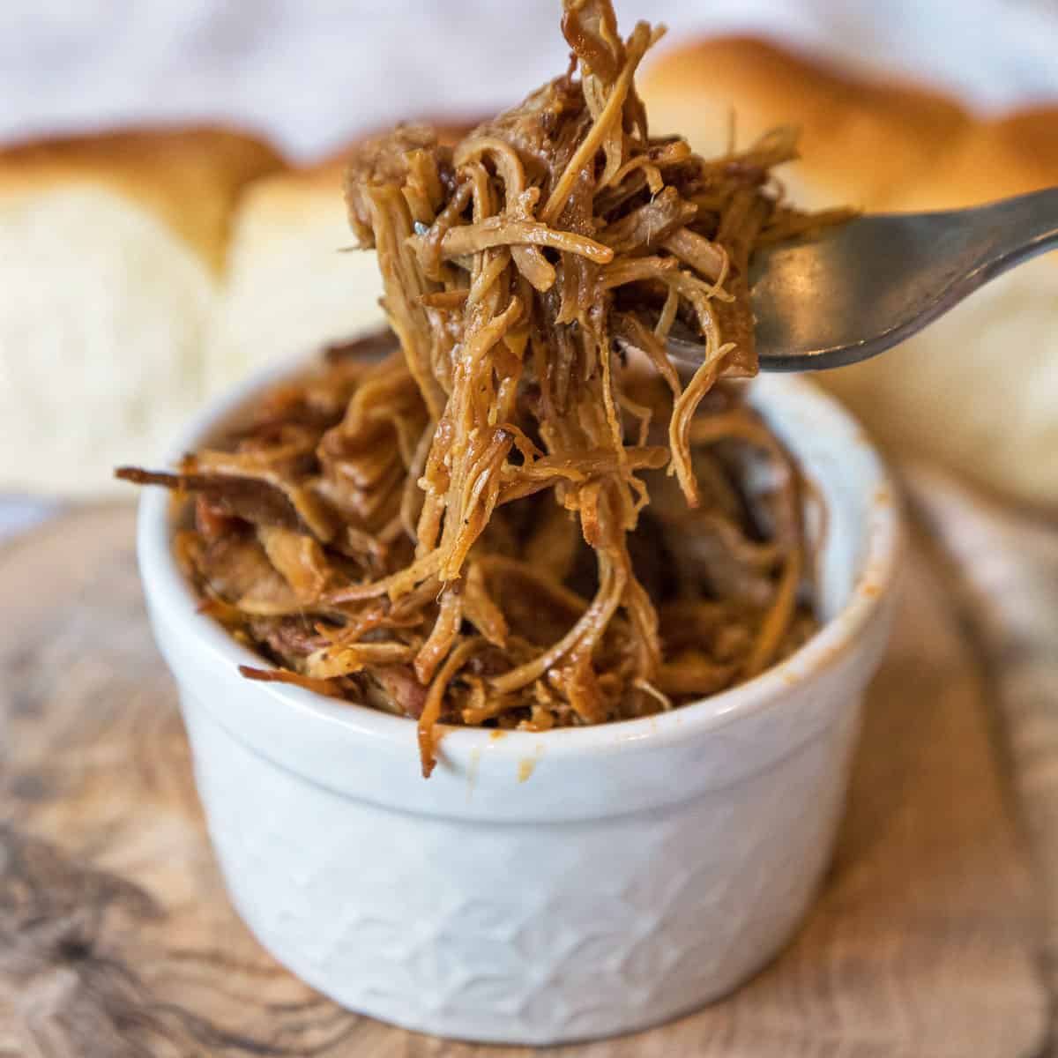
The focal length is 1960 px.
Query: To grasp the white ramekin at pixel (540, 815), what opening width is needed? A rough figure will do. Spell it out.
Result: ninety millimetres
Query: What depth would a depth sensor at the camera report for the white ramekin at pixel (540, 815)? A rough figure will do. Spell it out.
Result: two hundred thirty-one millimetres
